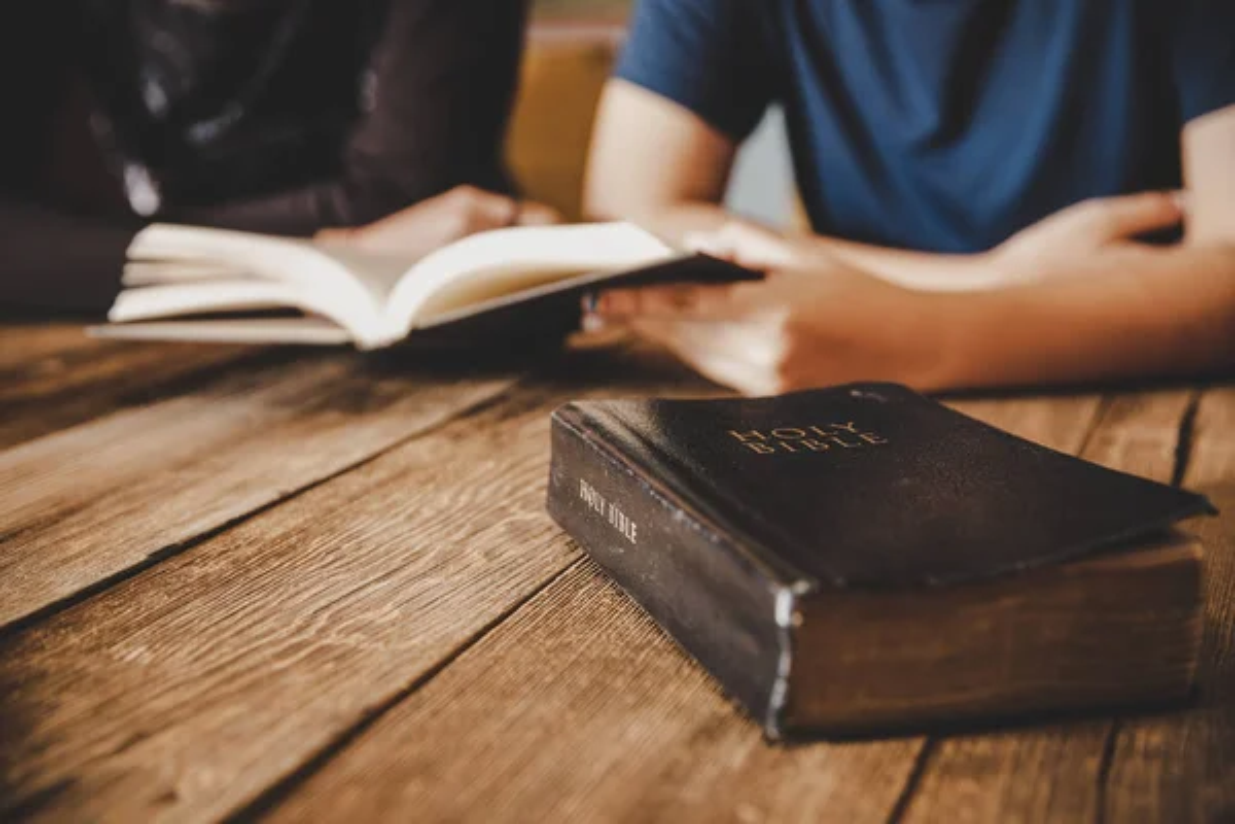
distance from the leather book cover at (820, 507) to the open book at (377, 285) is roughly 0.284 m
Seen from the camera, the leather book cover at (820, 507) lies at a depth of 0.495 m.
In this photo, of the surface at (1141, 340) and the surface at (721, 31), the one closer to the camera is the surface at (1141, 340).
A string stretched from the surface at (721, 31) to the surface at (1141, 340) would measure 0.326 m.
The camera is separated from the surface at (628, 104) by 0.972 m.
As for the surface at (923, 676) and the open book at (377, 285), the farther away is the open book at (377, 285).
